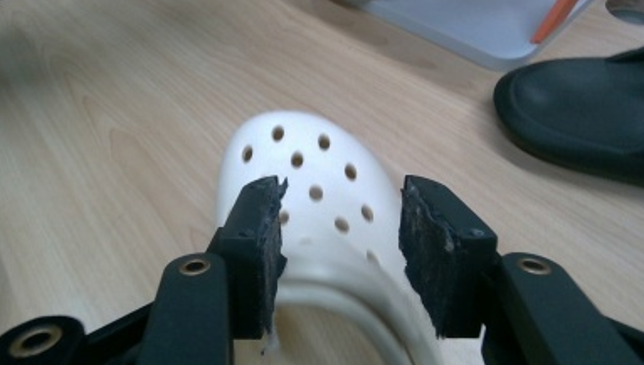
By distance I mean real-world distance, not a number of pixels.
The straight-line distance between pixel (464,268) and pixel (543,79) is 22 centimeters.
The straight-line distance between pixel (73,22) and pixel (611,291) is 52 centimeters.
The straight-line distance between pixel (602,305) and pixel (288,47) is 29 centimeters.
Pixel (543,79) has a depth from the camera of 24 centimeters.
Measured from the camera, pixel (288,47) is 33 centimeters away.
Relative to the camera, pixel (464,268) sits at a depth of 7 centimeters.
